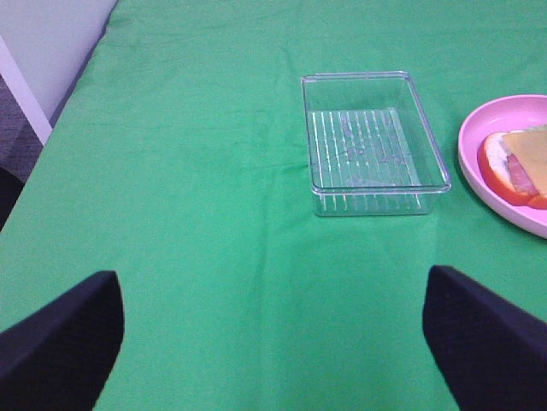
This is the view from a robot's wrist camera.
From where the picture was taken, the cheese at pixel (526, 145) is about 0.46 m away.
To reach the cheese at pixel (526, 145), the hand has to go right.
